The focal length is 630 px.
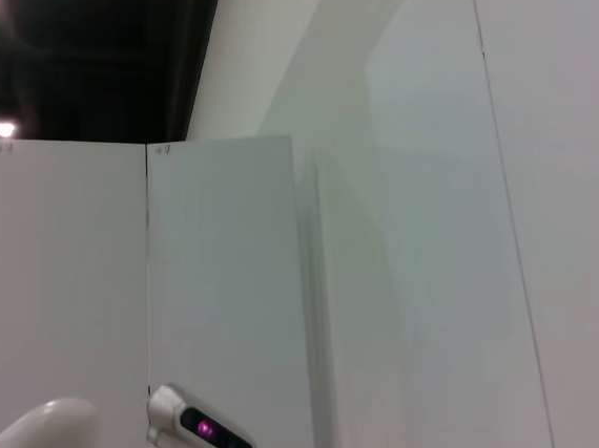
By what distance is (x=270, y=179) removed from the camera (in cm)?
152.7

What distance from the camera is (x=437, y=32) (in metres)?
0.85

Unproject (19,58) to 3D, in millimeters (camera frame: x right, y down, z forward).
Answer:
(-1651, -980, 3824)

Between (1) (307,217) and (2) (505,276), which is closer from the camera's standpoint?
(2) (505,276)

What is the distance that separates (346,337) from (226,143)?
0.59 m

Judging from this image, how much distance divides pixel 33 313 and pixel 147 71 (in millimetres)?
2758

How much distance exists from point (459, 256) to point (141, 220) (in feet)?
2.95

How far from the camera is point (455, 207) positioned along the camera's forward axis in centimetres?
83.0

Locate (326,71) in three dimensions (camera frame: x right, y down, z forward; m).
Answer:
(0.055, -0.314, 1.312)

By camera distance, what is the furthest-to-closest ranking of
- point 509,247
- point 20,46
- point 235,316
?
point 20,46 > point 235,316 > point 509,247

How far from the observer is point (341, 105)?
1238 millimetres

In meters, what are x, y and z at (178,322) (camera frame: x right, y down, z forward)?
(-0.272, 0.222, 1.436)

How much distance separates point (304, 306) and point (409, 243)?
53.5cm

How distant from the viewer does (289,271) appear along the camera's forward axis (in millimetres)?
1464

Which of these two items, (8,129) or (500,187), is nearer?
(500,187)

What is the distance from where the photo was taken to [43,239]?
1.48 m

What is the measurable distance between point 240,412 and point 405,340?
20.91 inches

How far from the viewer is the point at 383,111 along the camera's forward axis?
1.04 metres

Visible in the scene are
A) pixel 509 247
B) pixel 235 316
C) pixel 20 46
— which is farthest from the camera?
pixel 20 46

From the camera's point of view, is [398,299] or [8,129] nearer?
[398,299]

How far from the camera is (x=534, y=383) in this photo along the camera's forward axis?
68.6 cm

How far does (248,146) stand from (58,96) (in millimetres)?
3019

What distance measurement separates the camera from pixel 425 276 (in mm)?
920
